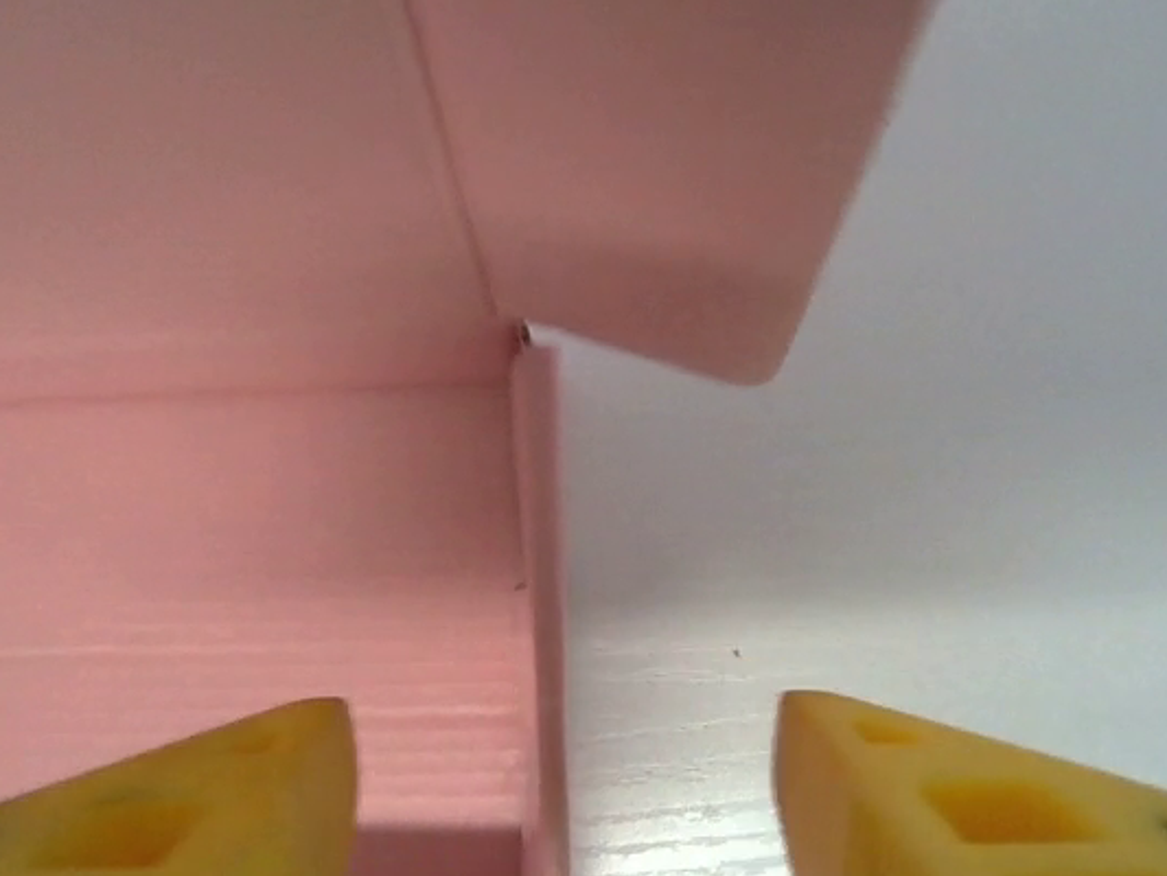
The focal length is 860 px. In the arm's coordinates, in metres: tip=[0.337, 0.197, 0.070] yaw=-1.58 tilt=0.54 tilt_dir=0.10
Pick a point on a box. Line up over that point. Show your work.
Box: at (191, 491)
Where the gripper would land: (582, 647)
Error right in the picture ≈ -0.070 m
Error up in the picture ≈ 0.027 m
Picture right, in the arm's axes = (cos(yaw), sin(yaw)) = (cos(-1.58), sin(-1.58)) = (-0.009, -1.000)
Picture up, in the arm's axes = (-sin(yaw), cos(yaw)) = (1.000, -0.009)
Move = error right × picture right + error up × picture up = -0.070 × (-0.009, -1.000) + 0.027 × (1.000, -0.009) = (0.028, 0.070) m
Goal = tip + move = (0.337, 0.197) + (0.028, 0.070) = (0.365, 0.267) m
Distance to move = √(0.028² + 0.070²) = 0.075 m
Already lined up (within 0.02 m)? 0.075 ≥ 0.02, so no
